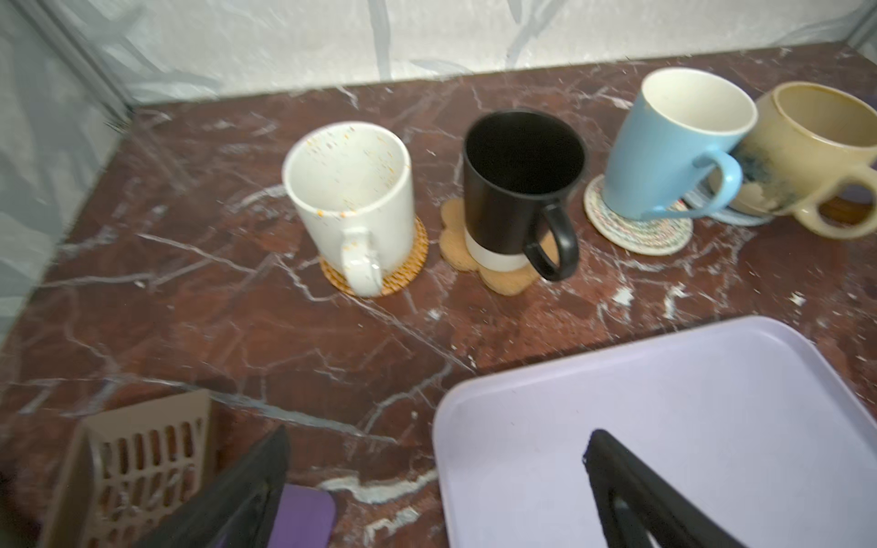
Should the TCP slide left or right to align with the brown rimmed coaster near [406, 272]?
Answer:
left
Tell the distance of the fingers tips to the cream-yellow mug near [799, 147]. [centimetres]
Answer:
36.6 centimeters
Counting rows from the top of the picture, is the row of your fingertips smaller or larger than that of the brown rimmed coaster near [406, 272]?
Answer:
larger
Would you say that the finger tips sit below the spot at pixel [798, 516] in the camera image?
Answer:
no
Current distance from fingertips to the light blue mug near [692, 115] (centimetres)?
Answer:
34.9 centimeters
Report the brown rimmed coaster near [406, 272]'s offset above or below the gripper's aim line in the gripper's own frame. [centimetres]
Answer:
4.2 centimeters down
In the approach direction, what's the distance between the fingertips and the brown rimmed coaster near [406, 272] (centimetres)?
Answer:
19.8 centimeters
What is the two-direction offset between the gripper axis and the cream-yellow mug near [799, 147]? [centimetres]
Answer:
29.9 centimeters right and 6.1 centimeters up
